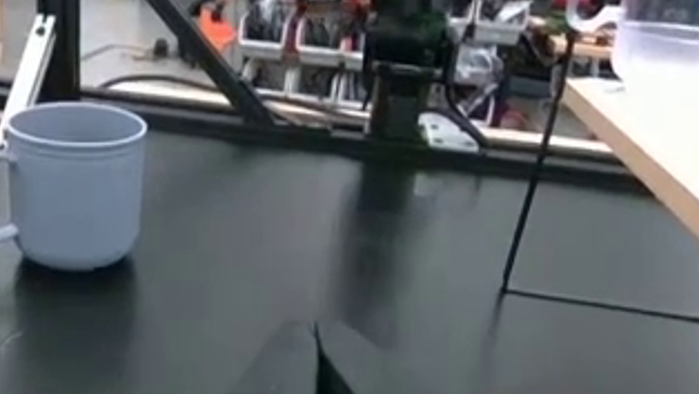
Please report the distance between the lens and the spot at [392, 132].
74.9 centimetres
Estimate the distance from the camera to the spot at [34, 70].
70.7 centimetres
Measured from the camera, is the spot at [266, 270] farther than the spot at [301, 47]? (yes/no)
No
